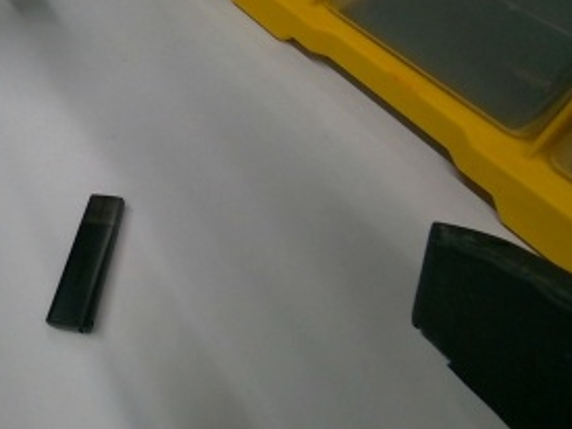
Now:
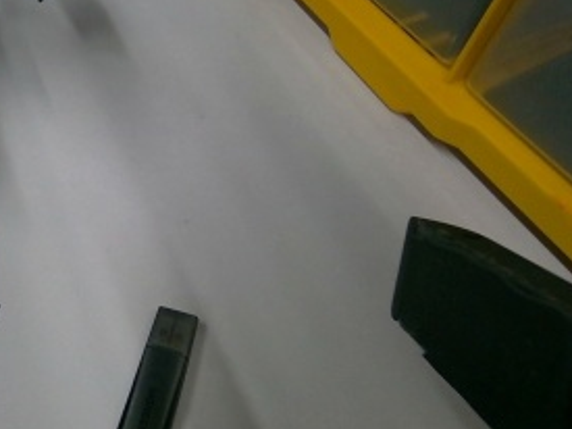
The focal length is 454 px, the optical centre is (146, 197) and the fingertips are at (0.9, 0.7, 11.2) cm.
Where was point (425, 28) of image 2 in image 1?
out of view
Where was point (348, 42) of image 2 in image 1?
out of view
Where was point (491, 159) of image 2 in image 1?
[350, 57]
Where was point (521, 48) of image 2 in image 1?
out of view
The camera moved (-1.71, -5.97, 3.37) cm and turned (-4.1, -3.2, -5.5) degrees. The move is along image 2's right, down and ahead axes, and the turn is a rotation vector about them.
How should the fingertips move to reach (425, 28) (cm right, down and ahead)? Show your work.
Match in image 1: out of view, so can't triangulate
Estimated depth ~ 19.8 cm
Right of the camera ~ 12.3 cm
Down from the camera ~ -7.5 cm
Offset = (right, down, depth) - fingertips = (12.3, -7.5, 19.8) - (0.9, 0.7, 11.2) = (11.4, -8.2, 8.6) cm
Would closing now pinch that exact spot? no
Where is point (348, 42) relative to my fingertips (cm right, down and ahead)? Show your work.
Match in image 1: out of view, so can't triangulate
Estimated depth ~ 22.7 cm
Right of the camera = (x - centre x) * depth / focal length = (348 - 146) * 22.7 / 454 = 10.1 cm
Down from the camera = (y - centre y) * depth / focal length = (42 - 197) * 22.7 / 454 = -7.8 cm
Offset = (right, down, depth) - fingertips = (10.1, -7.8, 22.7) - (0.9, 0.7, 11.2) = (9.2, -8.5, 11.5) cm
Would closing now pinch that exact spot? no
